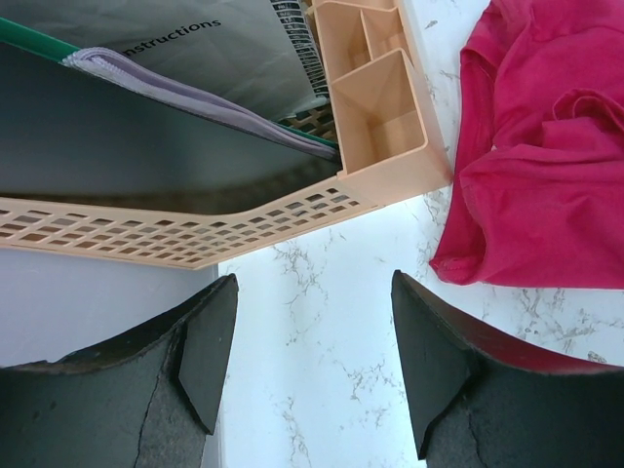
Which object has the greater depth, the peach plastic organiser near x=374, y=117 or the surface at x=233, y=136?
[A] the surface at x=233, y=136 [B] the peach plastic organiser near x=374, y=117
[B] the peach plastic organiser near x=374, y=117
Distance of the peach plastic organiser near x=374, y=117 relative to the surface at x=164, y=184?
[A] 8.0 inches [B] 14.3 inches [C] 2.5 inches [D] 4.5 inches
[A] 8.0 inches
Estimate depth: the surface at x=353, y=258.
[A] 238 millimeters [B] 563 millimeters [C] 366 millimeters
[C] 366 millimeters
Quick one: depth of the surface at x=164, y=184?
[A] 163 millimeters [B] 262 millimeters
[B] 262 millimeters
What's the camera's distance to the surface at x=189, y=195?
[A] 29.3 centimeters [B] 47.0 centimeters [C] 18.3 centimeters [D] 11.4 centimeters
[A] 29.3 centimeters
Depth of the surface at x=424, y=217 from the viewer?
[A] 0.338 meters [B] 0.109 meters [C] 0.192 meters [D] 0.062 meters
[A] 0.338 meters
